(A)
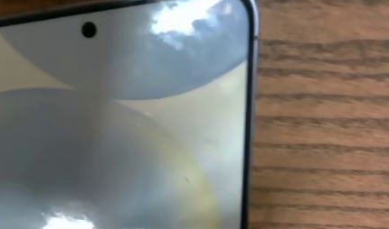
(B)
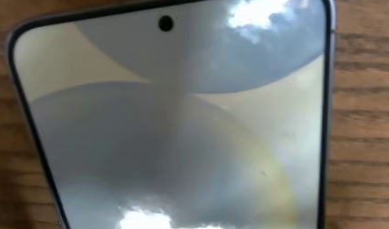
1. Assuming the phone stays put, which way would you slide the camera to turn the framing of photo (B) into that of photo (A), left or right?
Right
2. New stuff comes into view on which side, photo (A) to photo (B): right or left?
Left
